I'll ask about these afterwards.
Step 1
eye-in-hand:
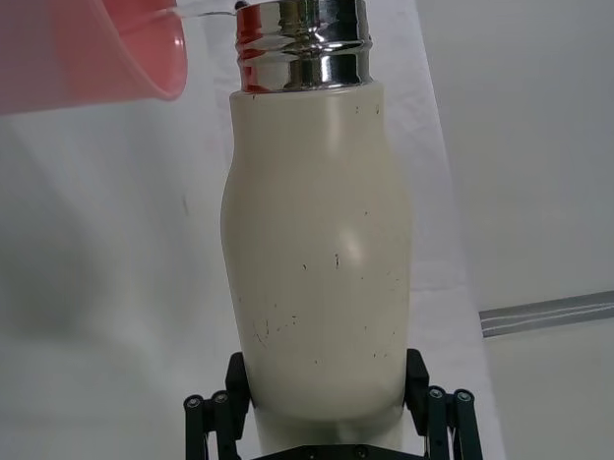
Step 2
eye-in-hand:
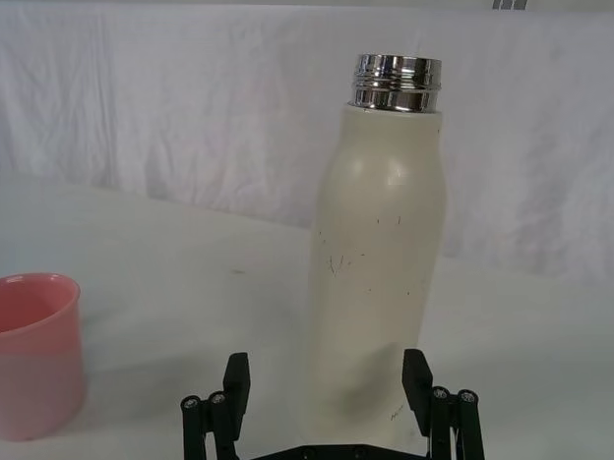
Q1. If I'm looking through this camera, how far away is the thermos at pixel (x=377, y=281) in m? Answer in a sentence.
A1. It's about 0.180 m away.

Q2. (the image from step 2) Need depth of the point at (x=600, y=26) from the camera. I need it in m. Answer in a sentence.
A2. It's 0.444 m away.

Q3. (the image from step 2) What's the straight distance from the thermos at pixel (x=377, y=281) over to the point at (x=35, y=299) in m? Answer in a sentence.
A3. They're about 0.226 m apart.

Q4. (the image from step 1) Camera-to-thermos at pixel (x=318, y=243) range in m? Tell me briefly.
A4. 0.117 m, roughly.

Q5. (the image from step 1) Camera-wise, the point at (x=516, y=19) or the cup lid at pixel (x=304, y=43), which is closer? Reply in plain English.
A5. The cup lid at pixel (x=304, y=43), by the look of it.

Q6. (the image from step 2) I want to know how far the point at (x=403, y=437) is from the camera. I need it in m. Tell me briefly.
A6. Estimated at 0.240 m.

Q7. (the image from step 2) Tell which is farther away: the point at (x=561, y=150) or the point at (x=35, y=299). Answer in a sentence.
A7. The point at (x=561, y=150) is the farther one.

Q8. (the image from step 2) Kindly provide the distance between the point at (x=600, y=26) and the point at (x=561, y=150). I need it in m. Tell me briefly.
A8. Roughly 0.142 m in a straight line.

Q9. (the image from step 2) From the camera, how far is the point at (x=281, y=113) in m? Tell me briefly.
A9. 0.600 m, roughly.

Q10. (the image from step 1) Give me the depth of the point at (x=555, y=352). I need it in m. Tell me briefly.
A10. Close to 0.711 m.

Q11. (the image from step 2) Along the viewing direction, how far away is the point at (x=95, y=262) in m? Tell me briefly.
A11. About 0.461 m.

